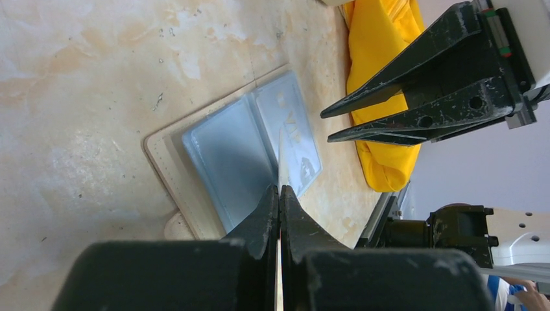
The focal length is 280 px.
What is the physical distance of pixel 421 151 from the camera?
715 mm

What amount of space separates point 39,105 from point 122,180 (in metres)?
0.041

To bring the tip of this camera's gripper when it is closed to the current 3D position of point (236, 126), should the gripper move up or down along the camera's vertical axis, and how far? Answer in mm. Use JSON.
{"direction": "up", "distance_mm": 37}

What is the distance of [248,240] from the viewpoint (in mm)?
78

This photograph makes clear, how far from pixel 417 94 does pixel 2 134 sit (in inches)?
9.72

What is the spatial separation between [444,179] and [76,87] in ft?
2.576

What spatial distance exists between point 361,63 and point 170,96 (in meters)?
0.284

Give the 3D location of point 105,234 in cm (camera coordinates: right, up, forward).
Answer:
(-7.3, -3.3, 11.7)

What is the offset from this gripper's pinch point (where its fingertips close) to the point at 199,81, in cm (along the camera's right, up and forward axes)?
(-4.7, 6.3, 1.6)

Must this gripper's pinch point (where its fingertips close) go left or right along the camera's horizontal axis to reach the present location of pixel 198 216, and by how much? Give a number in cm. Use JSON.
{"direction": "left", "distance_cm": 4.6}

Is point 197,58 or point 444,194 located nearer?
point 197,58

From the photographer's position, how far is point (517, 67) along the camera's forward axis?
0.503 feet

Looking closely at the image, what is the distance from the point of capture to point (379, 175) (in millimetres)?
407

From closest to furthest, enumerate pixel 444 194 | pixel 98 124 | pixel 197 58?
pixel 98 124
pixel 197 58
pixel 444 194

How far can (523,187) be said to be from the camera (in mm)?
630

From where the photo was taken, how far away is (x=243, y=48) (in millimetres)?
201

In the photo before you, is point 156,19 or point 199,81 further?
point 199,81

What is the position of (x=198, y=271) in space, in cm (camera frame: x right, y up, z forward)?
(-0.9, -1.3, 3.1)

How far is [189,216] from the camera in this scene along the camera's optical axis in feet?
0.500

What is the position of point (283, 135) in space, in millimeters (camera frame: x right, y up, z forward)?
(3, 15, 217)

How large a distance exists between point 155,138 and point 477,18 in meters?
0.189

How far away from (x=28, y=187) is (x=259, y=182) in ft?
0.395

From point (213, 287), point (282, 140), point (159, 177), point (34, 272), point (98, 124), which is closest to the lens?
point (213, 287)

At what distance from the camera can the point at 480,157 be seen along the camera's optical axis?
2.145ft

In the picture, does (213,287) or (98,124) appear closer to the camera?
(213,287)

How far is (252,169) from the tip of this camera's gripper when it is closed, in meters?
0.044

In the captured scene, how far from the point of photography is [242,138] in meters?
0.180
